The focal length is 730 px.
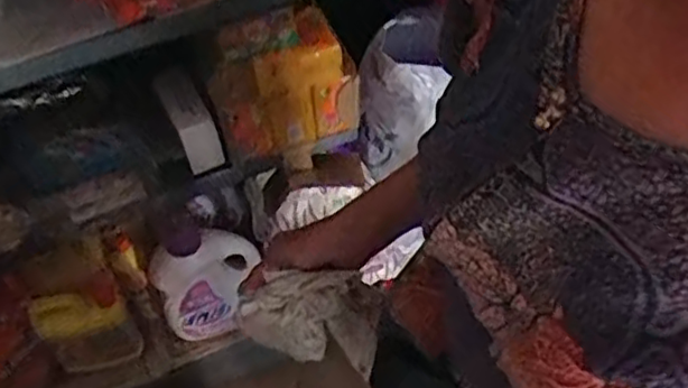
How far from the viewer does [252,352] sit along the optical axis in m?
1.425

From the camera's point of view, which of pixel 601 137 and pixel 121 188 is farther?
pixel 121 188

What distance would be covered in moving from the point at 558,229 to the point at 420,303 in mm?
216

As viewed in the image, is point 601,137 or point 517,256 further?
point 517,256

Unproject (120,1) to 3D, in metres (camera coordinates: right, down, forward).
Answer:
(-0.277, -0.238, 0.909)

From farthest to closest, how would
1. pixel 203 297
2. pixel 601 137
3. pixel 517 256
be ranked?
pixel 203 297
pixel 517 256
pixel 601 137

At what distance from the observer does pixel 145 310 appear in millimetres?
1358

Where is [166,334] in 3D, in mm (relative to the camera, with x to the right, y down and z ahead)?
(-338, 268, 1394)

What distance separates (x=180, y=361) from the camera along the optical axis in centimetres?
135.9

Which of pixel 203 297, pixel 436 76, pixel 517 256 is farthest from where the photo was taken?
pixel 203 297

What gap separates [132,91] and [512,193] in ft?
2.546

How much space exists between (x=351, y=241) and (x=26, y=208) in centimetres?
56.7

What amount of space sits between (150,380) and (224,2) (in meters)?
0.773

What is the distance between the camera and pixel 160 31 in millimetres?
931

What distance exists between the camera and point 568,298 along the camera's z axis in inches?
11.74

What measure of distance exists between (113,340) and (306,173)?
497 mm

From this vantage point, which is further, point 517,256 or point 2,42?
point 2,42

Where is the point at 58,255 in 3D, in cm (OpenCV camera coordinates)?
(-49.5, 10.6, 127.2)

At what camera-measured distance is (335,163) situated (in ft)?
3.911

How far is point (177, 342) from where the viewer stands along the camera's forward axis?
55.22 inches

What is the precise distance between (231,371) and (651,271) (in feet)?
4.142

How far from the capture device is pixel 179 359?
137.2 cm

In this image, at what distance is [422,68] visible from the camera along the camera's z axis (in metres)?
1.140
